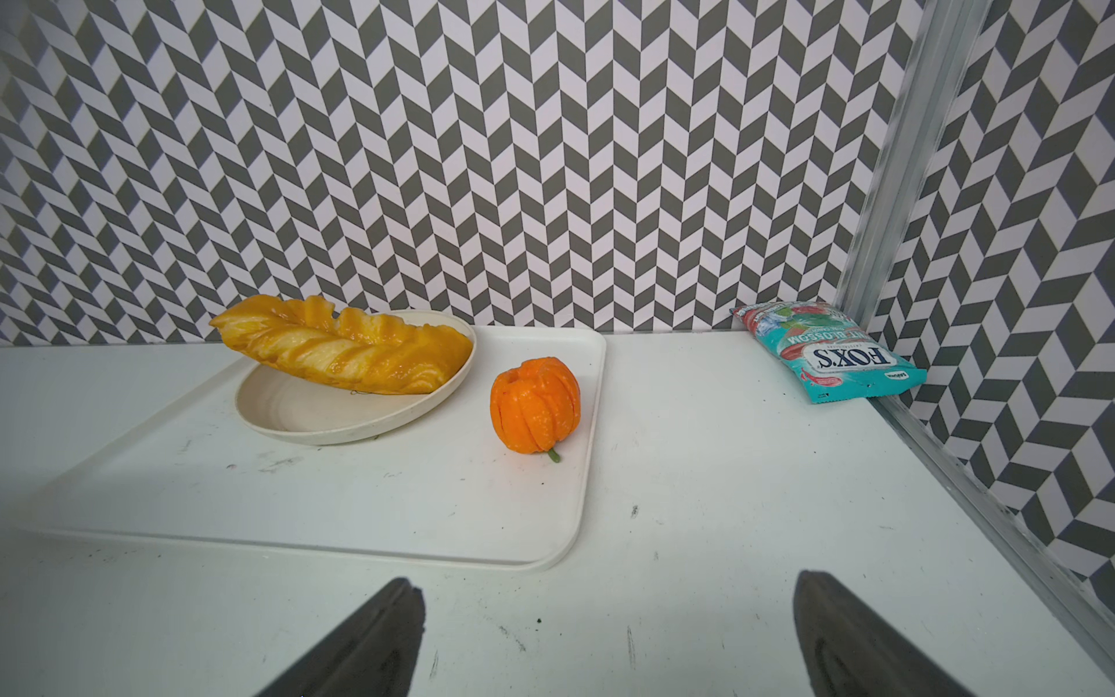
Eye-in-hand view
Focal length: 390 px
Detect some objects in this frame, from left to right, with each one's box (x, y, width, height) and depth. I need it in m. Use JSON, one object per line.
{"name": "white tray", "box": [17, 327, 589, 242], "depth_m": 0.276}
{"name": "yellow bread loaf", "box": [210, 295, 263, 100], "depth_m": 0.348}
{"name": "beige plate", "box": [235, 310, 242, 135], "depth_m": 0.343}
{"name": "orange pumpkin", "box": [490, 357, 91, 104], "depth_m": 0.268}
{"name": "teal candy bag", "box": [732, 301, 194, 102], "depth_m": 0.366}

